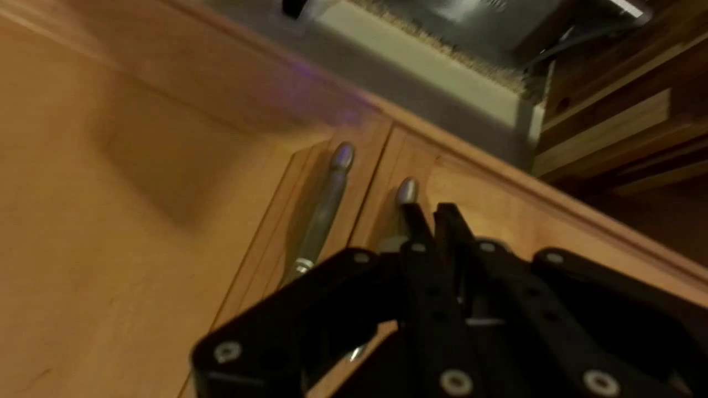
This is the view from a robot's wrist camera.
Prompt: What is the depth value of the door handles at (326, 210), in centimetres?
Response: Its depth is about 25.9 centimetres.

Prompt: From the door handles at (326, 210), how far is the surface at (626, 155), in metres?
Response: Just about 0.451 metres.

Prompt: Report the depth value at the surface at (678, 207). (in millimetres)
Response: It's roughly 540 millimetres from the lens.

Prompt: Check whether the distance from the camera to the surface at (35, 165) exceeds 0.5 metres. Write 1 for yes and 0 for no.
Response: 0

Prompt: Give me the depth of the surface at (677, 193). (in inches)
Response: Looks like 21.5 inches.

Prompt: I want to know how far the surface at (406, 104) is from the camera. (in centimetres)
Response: Roughly 71.8 centimetres from the viewpoint.

